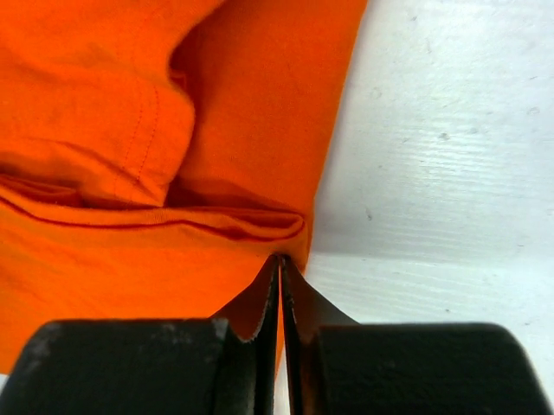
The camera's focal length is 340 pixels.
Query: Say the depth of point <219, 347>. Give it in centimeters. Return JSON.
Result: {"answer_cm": 3.3}
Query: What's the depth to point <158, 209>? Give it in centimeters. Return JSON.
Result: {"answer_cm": 14.5}
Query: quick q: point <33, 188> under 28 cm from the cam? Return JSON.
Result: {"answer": true}
